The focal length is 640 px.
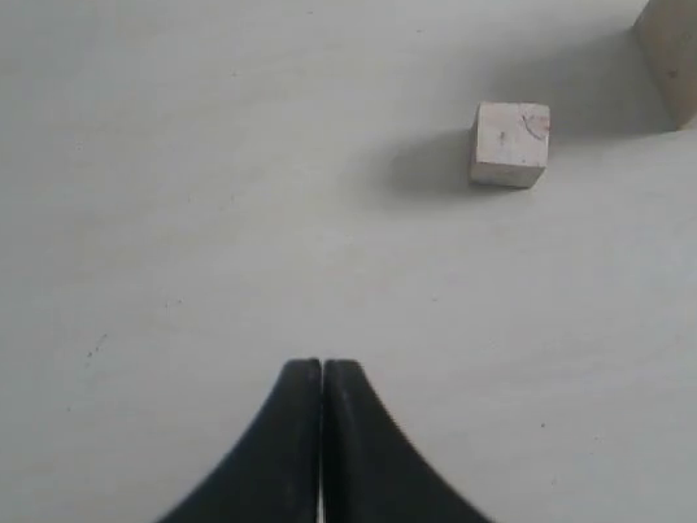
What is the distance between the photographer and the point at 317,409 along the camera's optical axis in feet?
0.32

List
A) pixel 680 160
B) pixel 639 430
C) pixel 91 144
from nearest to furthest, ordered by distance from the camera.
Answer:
pixel 639 430 → pixel 680 160 → pixel 91 144

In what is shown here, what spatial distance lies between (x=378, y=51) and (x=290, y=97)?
69 mm

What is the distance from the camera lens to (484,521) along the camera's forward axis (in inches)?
2.83

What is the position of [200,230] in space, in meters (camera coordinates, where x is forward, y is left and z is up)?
(0.415, 0.097, 0.020)

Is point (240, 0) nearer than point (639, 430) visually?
No

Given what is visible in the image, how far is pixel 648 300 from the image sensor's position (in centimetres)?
38.6

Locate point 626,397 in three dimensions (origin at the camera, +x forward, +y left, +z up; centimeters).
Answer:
(37.4, -15.6, -7.7)

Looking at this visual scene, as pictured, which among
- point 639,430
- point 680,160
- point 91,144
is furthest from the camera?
point 91,144

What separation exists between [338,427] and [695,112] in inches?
14.78

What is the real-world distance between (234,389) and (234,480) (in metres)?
0.32

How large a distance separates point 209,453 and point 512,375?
0.18 m

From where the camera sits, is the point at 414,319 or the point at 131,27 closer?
the point at 414,319

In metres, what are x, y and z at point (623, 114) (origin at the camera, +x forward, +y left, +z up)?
(0.413, -0.174, 0.093)

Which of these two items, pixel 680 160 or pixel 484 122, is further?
pixel 680 160

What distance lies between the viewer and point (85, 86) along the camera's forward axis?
44.6cm

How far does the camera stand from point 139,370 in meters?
0.40

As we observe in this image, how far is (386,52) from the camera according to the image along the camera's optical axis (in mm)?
435

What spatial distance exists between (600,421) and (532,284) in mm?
84

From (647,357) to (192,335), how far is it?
0.882ft

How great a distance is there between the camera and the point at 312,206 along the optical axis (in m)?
0.41

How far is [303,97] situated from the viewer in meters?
0.43

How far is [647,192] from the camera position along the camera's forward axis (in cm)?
40.0
